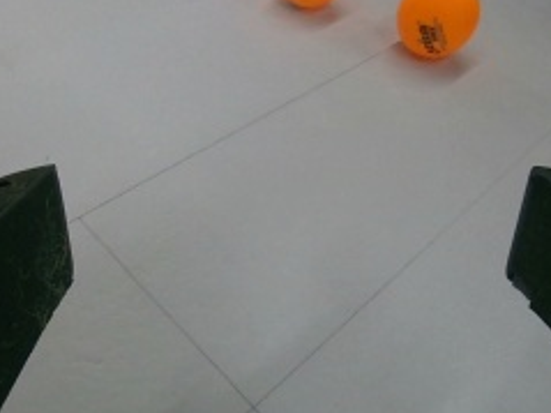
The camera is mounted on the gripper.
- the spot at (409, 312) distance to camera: 16.4 centimetres
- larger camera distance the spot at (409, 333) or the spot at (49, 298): the spot at (409, 333)
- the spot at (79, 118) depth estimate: 21.3 centimetres
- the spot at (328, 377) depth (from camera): 14.6 centimetres
